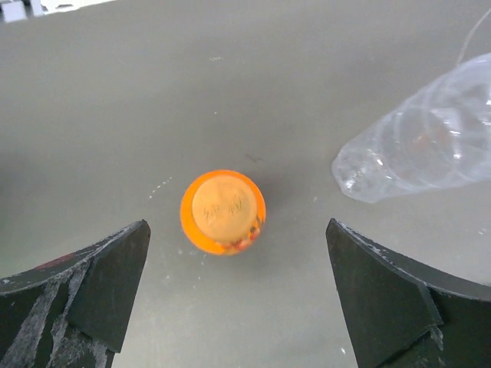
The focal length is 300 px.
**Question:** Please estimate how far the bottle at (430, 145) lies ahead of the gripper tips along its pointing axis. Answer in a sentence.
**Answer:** The fingertips would draw level with the bottle at (430, 145) after a forward move of 45 mm.

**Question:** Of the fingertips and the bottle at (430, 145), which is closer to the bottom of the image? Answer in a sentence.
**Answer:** The fingertips are nearer the bottom of the image than the bottle at (430, 145).

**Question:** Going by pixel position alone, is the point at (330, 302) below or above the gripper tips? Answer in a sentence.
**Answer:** In the photo, the point at (330, 302) is below the gripper tips.

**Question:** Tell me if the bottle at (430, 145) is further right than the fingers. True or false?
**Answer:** True

